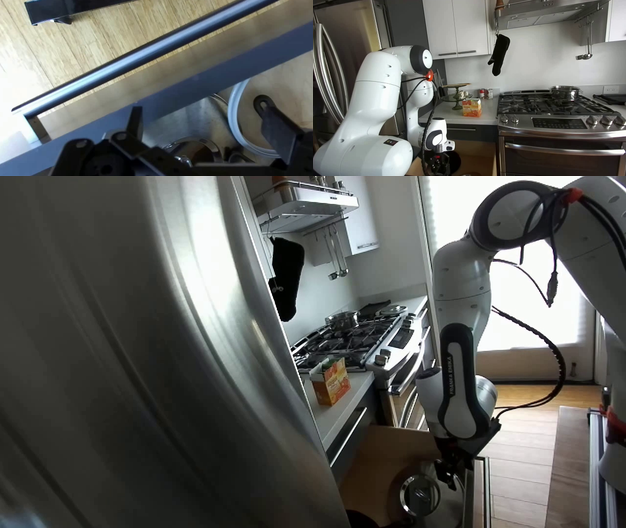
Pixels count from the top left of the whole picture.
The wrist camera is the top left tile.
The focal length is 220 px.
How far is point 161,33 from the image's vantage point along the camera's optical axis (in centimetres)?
82.9

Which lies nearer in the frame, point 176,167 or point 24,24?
point 176,167

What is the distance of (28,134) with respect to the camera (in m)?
0.203

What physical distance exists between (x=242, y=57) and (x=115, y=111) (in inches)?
3.93

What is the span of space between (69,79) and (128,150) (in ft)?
2.732

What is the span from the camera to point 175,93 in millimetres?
162

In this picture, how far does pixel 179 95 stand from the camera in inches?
6.39

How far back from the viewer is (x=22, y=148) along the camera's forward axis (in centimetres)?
19.3

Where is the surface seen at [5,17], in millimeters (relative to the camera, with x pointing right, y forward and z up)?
(-546, 819, 257)

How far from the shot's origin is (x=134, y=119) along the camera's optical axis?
13.7 cm

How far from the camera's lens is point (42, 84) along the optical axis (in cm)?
87.4

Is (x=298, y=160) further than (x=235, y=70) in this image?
No

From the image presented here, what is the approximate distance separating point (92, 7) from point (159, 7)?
247mm

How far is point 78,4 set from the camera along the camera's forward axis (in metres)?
0.682

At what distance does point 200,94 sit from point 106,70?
0.084 m

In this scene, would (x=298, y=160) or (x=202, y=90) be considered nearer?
(x=298, y=160)

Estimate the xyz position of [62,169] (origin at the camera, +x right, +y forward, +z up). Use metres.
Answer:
(-0.038, 0.091, -0.034)
